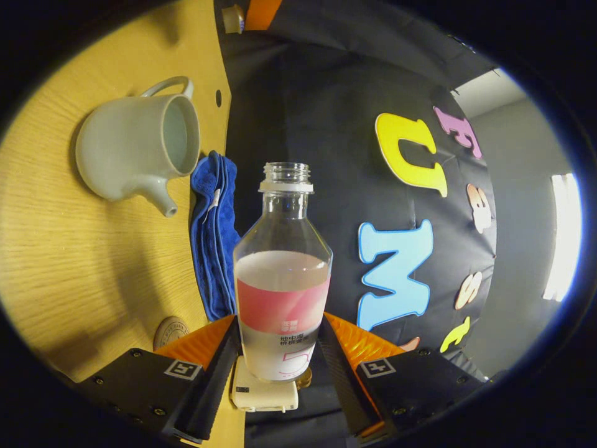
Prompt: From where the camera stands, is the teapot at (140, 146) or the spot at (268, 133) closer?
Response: the teapot at (140, 146)

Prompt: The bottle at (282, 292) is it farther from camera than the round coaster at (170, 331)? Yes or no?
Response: no

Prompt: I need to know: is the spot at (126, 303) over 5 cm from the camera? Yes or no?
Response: yes

